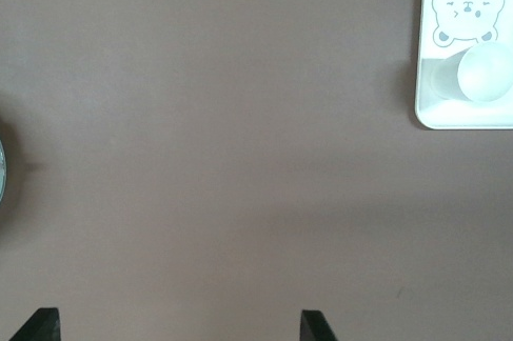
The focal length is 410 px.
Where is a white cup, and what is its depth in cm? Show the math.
Pixel: (479, 74)
Opposite edges: (463, 50), (487, 101)
Apparent size = √((487 - 463)² + (101 - 50)²) = 56 px
Actual size ≈ 7.4 cm
Depth = focal length × actual size / apparent size = 410 × 7.4 / 56 = 54.2 cm
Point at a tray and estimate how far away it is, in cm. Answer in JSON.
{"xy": [472, 5], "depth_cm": 57.3}
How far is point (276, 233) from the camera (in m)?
0.621
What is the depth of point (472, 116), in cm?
59.4
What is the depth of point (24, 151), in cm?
59.9
